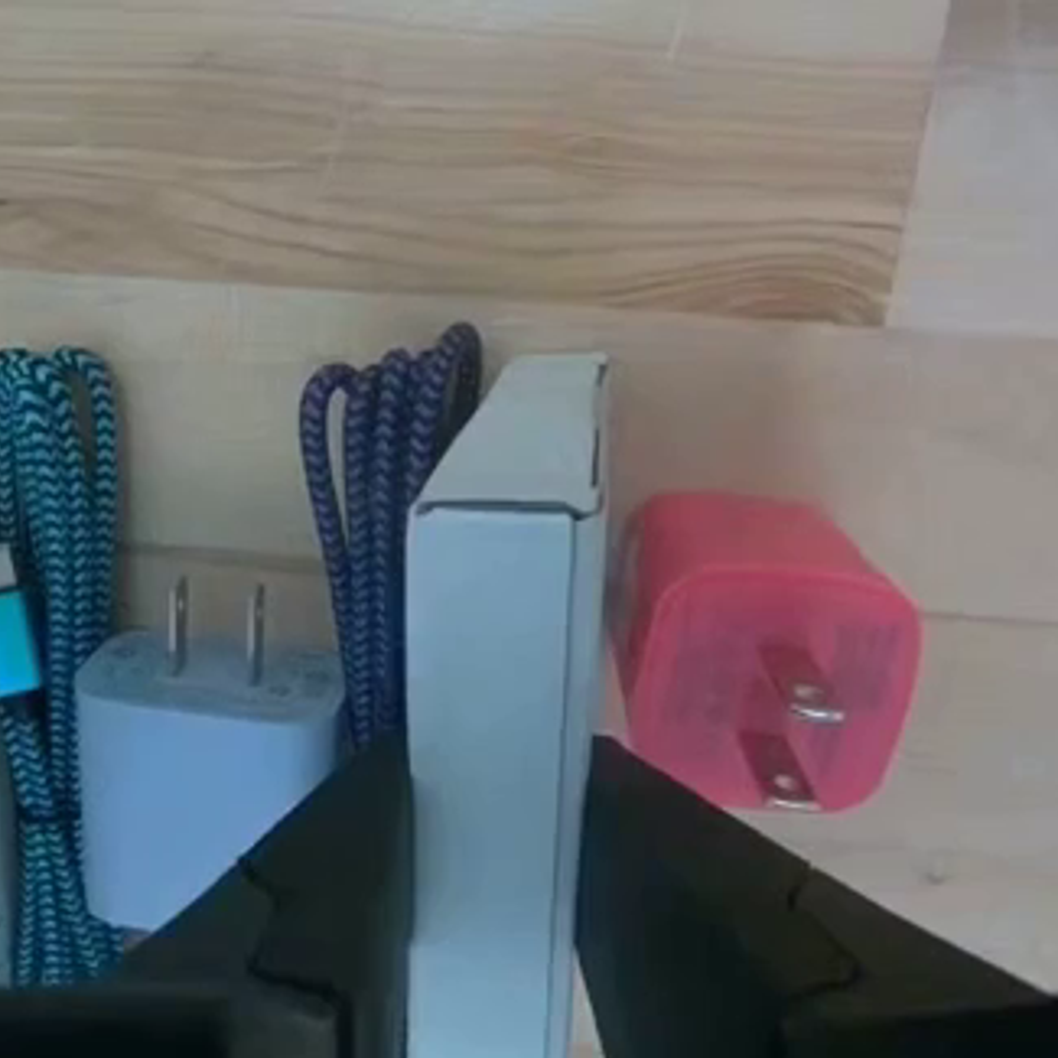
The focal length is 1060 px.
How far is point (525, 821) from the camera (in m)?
0.09
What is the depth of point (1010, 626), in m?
0.17
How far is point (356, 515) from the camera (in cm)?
15.4
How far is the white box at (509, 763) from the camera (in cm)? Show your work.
True size ~ 1.5 cm
Edge pixels: (411, 763), (587, 763)
Size in the image = 587 - 411 = 176 px
Depth = focal length * true size / size in the image = 1060 * 1.5 / 176 = 9.0 cm
